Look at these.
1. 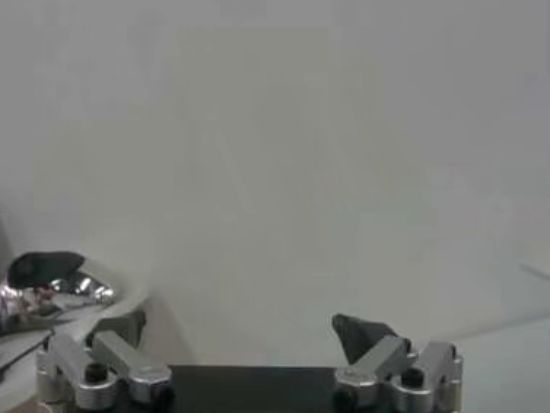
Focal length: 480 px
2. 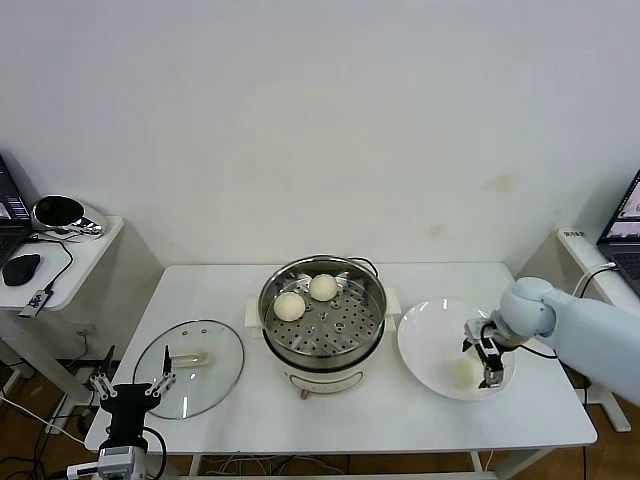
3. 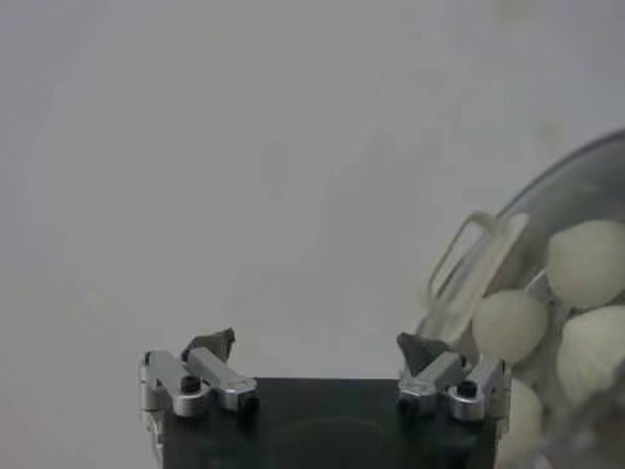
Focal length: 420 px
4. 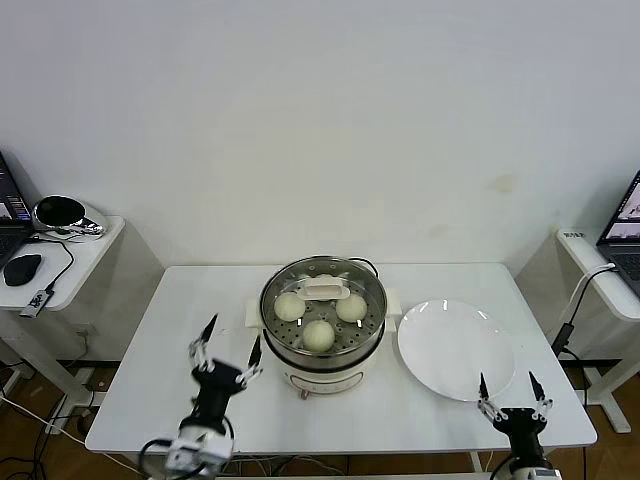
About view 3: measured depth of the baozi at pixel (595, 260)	14.5 in.
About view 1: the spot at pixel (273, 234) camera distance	28.6 in.
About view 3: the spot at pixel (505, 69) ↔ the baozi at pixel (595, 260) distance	17.8 in.
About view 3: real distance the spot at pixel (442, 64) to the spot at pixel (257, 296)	19.2 in.
